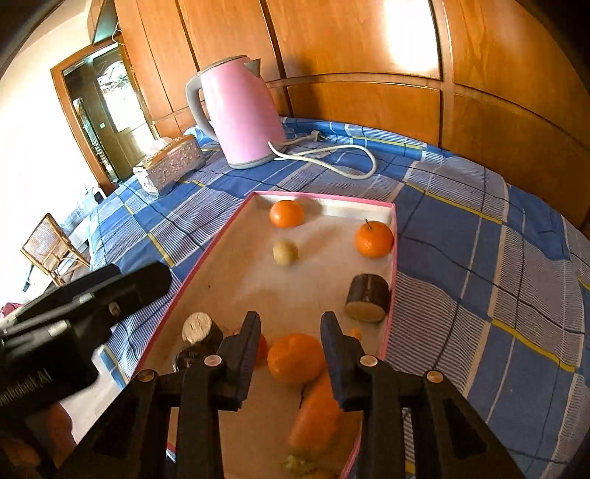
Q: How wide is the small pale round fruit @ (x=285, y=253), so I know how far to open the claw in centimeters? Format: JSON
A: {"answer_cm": 2.7}
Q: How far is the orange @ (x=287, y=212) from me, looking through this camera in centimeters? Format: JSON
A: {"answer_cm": 26.7}
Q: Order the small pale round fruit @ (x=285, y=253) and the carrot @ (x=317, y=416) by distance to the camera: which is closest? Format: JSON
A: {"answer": "carrot"}
